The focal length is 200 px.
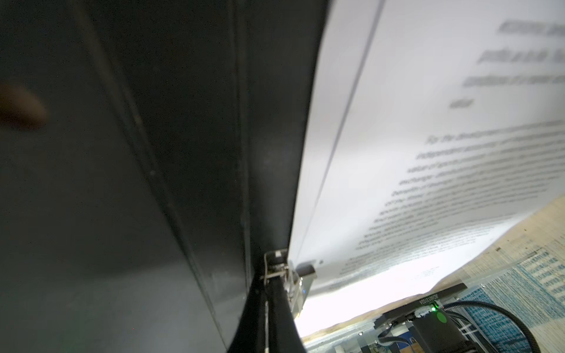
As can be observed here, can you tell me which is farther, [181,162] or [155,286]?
[155,286]

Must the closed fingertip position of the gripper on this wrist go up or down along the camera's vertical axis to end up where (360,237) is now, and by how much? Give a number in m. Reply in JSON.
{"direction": "up", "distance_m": 0.022}

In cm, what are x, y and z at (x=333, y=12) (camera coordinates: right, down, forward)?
(1.1, -2.7, 3.6)

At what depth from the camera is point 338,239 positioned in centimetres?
8.8

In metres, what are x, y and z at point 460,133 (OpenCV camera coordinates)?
(0.059, -0.011, 0.062)

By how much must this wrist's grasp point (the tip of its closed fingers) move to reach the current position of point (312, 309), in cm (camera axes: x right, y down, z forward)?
(3.1, 4.8, 5.9)

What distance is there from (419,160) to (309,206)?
0.040 meters

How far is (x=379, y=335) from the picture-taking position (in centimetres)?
38.0

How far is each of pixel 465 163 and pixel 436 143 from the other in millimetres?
24

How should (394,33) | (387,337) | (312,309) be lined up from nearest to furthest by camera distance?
(394,33) < (312,309) < (387,337)

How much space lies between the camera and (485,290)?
54.3cm

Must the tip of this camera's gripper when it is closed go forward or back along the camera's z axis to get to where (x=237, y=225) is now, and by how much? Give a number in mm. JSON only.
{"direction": "back", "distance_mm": 30}

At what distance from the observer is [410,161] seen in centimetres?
6.6

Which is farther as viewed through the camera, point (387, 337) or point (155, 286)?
point (387, 337)

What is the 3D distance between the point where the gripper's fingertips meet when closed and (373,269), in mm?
77

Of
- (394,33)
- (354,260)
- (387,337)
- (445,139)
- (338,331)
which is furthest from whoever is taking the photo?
(387,337)

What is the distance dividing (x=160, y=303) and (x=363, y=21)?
109 millimetres

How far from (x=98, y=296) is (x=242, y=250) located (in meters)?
0.050

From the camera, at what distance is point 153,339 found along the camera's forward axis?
0.343ft

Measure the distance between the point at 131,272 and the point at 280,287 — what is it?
2.15 inches

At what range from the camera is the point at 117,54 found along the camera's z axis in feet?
0.106

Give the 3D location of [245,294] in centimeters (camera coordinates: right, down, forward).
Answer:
(-1.4, 5.8, 10.0)

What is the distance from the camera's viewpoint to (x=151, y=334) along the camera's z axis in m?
0.099

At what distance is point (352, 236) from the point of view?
90 mm

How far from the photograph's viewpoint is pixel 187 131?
4.1 centimetres

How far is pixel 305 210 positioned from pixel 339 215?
0.017 meters

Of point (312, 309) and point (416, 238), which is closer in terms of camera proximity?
point (416, 238)
